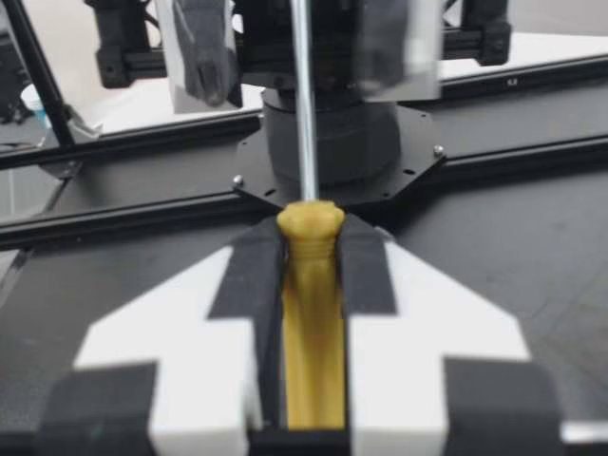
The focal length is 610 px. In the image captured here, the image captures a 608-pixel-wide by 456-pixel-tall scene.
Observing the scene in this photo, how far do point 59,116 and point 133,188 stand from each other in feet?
0.48

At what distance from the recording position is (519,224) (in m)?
0.51

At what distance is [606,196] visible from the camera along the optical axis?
52.7 cm

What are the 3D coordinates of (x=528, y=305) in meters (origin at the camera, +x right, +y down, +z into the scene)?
(0.164, 0.049, 0.435)

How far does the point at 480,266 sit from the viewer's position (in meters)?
0.48

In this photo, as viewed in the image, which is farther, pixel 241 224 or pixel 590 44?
pixel 590 44

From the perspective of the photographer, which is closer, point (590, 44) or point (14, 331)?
point (14, 331)

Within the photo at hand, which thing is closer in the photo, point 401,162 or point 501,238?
point 501,238

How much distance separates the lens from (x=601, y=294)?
43.4cm

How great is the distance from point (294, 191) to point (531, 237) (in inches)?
8.19

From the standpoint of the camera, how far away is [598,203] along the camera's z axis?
1.706 feet

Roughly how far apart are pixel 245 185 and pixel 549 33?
1.556 feet

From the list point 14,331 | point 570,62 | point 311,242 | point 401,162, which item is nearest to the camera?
point 311,242

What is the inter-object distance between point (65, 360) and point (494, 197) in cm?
38.9

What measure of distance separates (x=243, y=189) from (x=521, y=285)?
0.26m

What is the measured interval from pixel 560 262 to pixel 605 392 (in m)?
0.13

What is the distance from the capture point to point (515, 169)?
579 millimetres

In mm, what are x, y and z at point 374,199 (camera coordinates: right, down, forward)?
(65, -32, 531)

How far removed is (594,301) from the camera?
429mm

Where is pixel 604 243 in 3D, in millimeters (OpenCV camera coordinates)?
(240, 5, 477)

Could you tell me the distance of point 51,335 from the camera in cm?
48.5

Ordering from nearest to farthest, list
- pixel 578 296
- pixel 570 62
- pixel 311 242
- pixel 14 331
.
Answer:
pixel 311 242, pixel 578 296, pixel 14 331, pixel 570 62

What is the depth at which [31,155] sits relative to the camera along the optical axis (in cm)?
73.5
